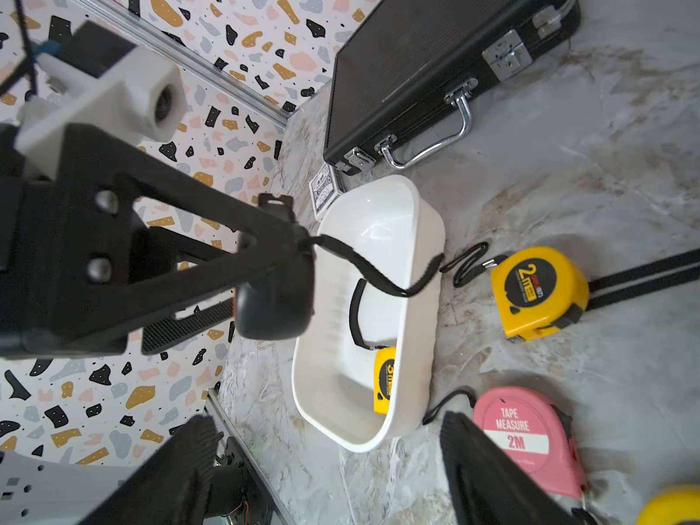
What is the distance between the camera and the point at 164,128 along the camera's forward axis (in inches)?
5.85

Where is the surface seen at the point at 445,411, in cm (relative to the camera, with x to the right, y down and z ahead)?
(8.4, 12.3, 27.0)

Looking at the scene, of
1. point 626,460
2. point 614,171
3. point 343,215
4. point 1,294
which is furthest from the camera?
point 343,215

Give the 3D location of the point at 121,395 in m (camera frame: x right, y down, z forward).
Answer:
(-0.518, 0.280, 0.632)

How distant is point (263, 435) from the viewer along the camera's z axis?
0.490 metres

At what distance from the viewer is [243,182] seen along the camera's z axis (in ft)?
2.601

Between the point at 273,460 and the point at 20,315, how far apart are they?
0.469m

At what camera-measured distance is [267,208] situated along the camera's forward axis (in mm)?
136

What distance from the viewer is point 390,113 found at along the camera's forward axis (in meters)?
0.350

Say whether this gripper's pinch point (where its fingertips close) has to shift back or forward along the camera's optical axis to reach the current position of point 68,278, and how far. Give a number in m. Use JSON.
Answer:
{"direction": "back", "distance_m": 0.020}

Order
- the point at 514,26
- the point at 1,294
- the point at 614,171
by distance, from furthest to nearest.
1. the point at 514,26
2. the point at 614,171
3. the point at 1,294

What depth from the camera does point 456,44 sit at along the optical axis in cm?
28.3

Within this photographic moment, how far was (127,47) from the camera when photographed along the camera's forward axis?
132 millimetres

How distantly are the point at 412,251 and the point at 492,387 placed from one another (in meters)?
0.120

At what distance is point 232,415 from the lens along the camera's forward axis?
0.601 metres

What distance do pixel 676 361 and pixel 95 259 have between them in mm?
281

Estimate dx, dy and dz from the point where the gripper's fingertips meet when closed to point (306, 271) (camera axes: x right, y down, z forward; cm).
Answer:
(-1.2, -4.7, 2.9)

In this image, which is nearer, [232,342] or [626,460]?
[626,460]

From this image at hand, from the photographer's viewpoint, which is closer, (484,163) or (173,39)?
(484,163)

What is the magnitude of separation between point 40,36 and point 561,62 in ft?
2.851

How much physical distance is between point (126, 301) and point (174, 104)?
0.377 feet

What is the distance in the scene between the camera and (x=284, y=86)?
2.420 ft

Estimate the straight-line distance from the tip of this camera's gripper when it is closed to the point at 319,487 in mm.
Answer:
338

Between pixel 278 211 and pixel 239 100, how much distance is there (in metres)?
0.795

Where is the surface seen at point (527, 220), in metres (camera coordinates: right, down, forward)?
(0.148, -0.033, 0.260)

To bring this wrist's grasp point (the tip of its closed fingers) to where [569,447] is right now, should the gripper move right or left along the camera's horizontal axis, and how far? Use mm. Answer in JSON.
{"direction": "right", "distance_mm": 141}
